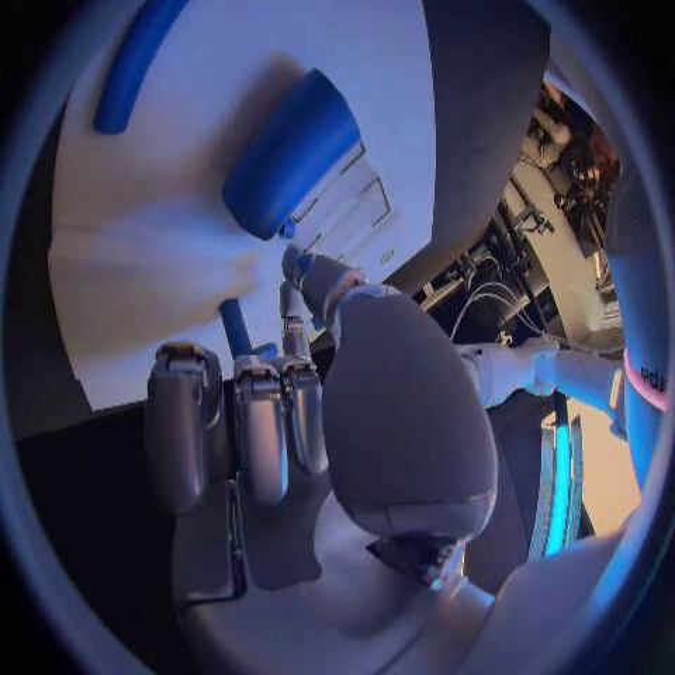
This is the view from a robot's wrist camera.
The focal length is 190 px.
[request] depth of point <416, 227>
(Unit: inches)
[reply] 8.8
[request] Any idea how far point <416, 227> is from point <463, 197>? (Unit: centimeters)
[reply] 10.3
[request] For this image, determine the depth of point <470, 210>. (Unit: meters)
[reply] 0.270
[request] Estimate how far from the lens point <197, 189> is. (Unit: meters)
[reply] 0.066
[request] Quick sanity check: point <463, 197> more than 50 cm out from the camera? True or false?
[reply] false
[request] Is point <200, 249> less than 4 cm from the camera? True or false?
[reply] false
